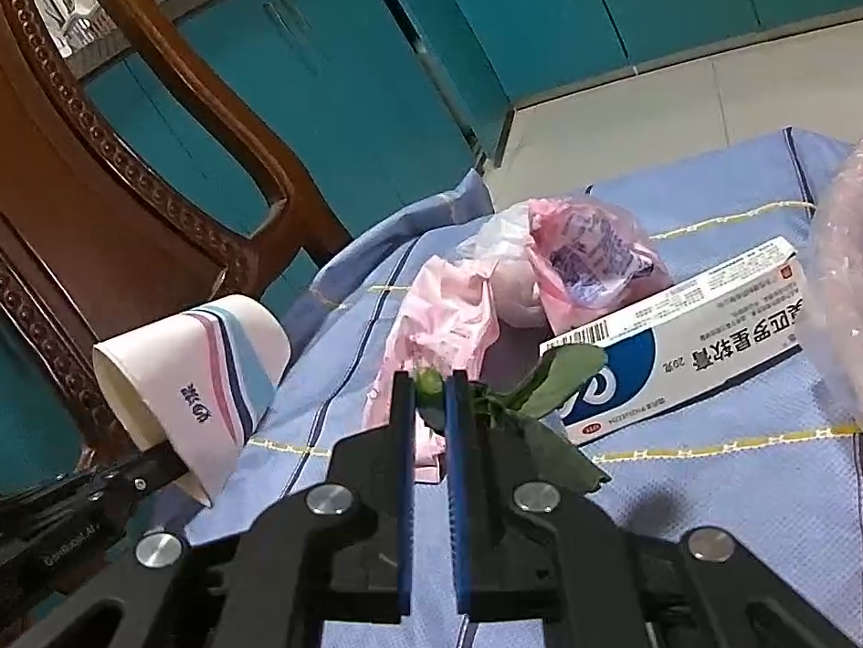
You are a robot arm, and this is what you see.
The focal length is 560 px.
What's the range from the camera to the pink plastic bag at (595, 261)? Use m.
About 0.266 m.

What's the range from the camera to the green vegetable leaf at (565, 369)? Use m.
About 0.142 m.

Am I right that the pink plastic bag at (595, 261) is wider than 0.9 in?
Yep.

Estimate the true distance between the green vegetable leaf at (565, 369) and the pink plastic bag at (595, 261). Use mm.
About 133 mm.

